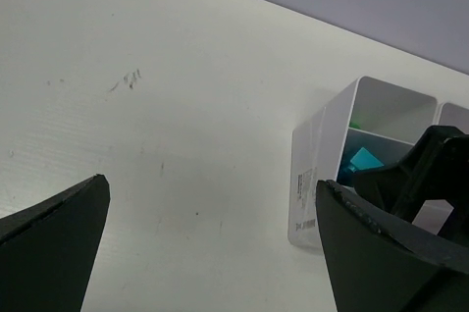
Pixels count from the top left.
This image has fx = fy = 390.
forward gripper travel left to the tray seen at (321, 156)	154 mm
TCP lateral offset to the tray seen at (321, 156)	100 mm to the right
